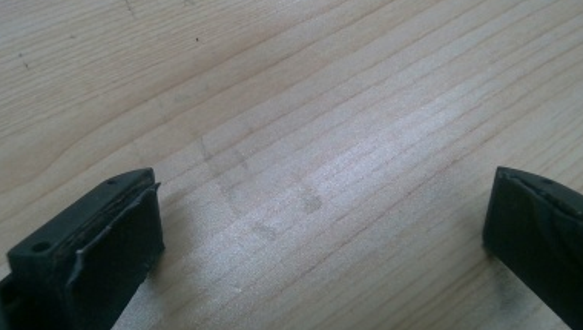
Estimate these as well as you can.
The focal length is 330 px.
So how far away from us is the spot at pixel (22, 169) in this picture (cm)? 10.4cm.
Less than 5cm between the lens and the spot at pixel (316, 77)? No.
between the spot at pixel (353, 94) and the spot at pixel (195, 272) which is further from camera The spot at pixel (353, 94).
The spot at pixel (441, 166) vs the spot at pixel (315, 20): is the first one nearer the camera? Yes.
Camera distance of the spot at pixel (169, 122) (cm)? 11.0cm.
How long would a straight line from the spot at pixel (169, 122) to the spot at pixel (316, 77) be (cm)? 5.3cm.
